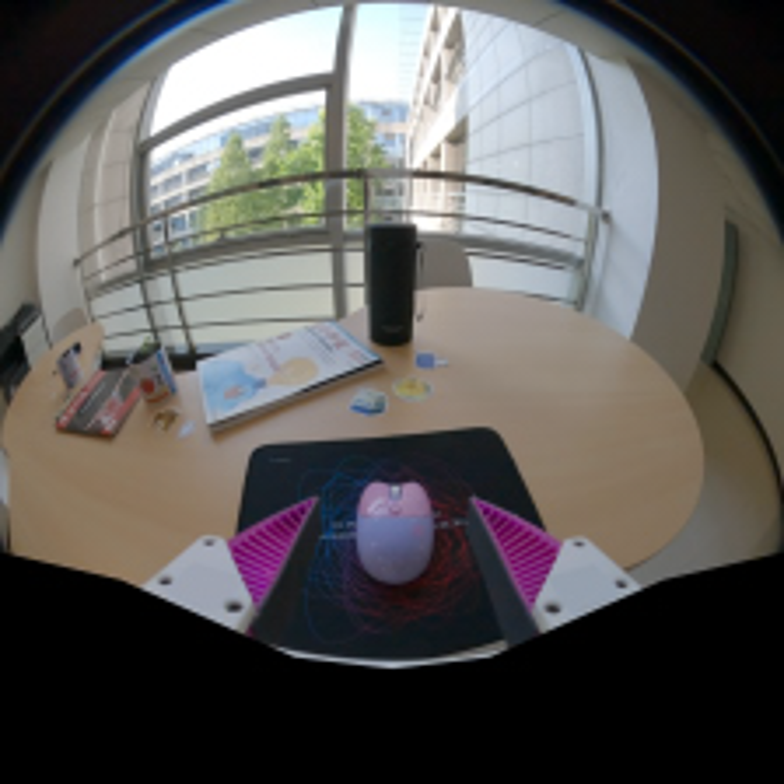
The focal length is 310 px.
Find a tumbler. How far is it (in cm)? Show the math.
Location: (393, 281)
Edges: (365, 285), (414, 285)
Size in the image = 414 - 365 = 49 px
True size ~ 8.1 cm
Depth = focal length * true size / size in the image = 310 * 8.1 / 49 = 51.2 cm
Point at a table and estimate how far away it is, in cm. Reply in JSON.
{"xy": [579, 404], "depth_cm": 41.9}
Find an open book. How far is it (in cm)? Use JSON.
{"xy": [281, 369], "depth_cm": 45.8}
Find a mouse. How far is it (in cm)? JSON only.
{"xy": [397, 533], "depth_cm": 22.0}
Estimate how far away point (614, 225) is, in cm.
118.2
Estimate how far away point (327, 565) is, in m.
0.231
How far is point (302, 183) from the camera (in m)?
1.320
